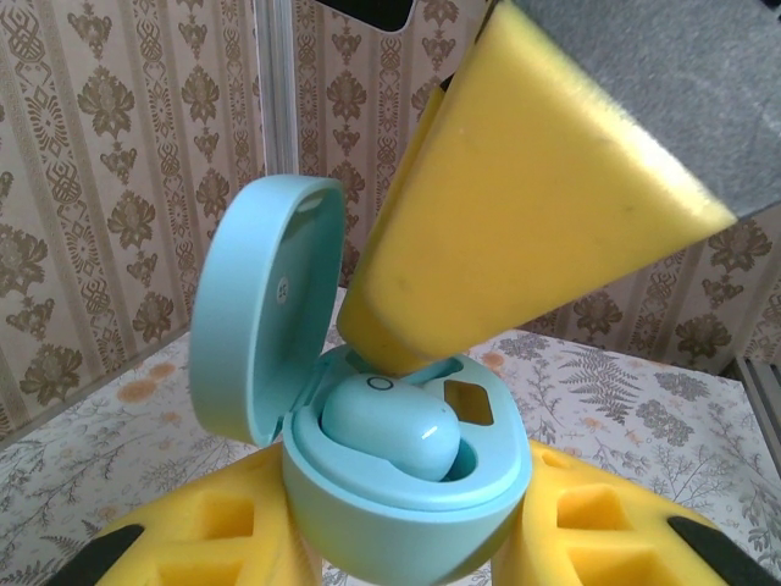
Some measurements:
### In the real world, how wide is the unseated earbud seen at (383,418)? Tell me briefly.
Somewhere near 1.3 centimeters.

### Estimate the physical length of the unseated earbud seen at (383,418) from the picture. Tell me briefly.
Somewhere around 2.2 centimeters.

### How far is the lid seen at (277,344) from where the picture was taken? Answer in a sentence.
I'd estimate 9.1 centimeters.

